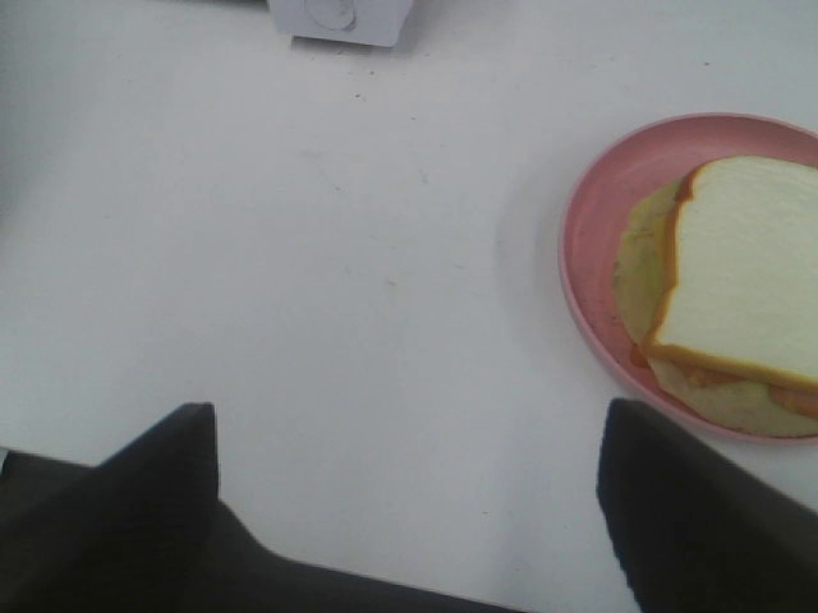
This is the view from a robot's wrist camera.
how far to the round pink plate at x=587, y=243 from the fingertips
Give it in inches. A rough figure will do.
12 inches
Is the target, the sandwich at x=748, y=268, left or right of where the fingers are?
right
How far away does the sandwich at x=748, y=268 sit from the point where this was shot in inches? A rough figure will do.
13 inches
